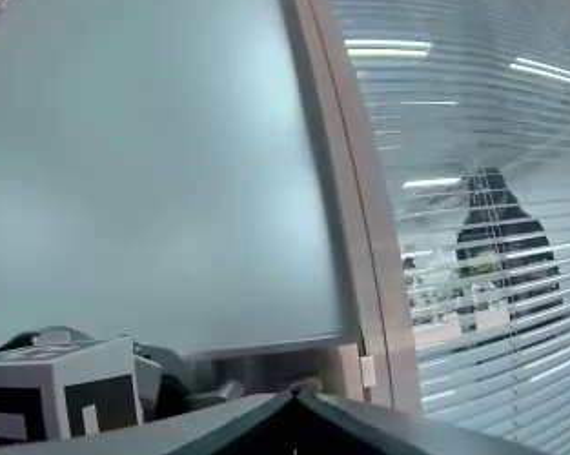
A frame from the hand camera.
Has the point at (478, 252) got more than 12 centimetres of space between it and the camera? yes
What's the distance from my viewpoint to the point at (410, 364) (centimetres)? 23.6 centimetres
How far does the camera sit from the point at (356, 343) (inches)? 9.9 inches
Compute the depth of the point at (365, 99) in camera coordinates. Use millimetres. 326 millimetres
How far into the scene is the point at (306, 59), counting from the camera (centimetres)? 33.9 centimetres
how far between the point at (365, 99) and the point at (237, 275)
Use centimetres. 26.5 centimetres
